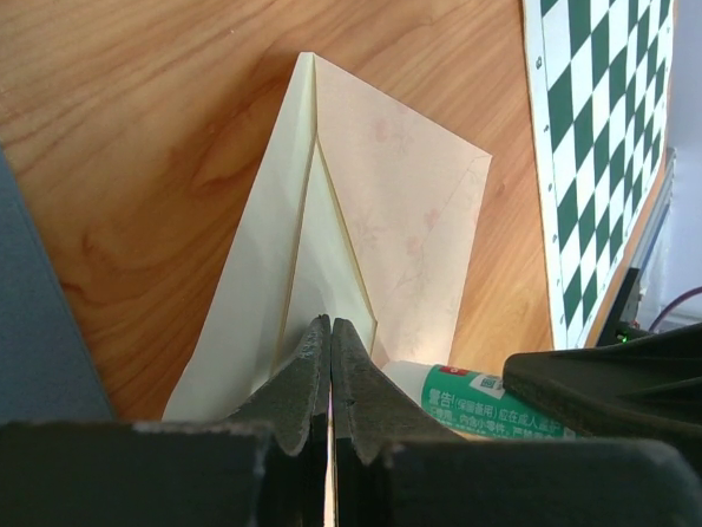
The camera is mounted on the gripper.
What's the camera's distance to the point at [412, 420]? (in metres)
Approximately 0.079m
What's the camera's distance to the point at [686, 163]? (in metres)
Approximately 0.665m
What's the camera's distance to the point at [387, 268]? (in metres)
Approximately 0.176m
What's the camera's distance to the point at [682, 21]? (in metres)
Approximately 0.566m
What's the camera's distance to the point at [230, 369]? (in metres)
Approximately 0.128m
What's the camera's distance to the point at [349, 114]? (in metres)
Approximately 0.147m
